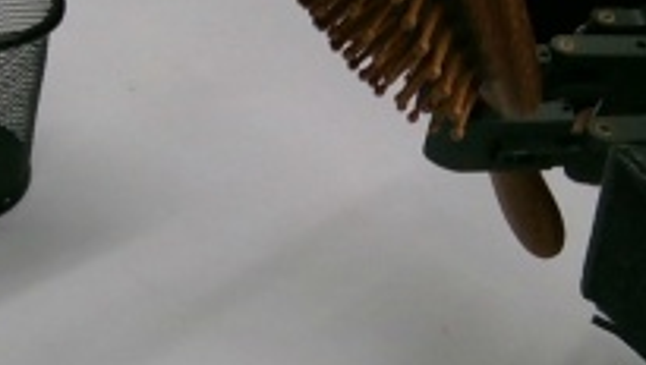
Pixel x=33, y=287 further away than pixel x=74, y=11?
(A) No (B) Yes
A
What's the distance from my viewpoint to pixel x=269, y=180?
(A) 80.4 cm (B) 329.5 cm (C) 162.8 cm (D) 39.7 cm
D
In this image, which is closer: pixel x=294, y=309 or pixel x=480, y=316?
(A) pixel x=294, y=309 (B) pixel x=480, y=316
A
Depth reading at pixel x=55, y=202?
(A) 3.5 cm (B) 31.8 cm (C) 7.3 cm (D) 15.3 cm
B
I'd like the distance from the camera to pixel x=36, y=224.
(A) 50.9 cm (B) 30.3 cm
B
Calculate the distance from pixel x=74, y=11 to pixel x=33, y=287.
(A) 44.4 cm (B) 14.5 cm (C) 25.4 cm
C
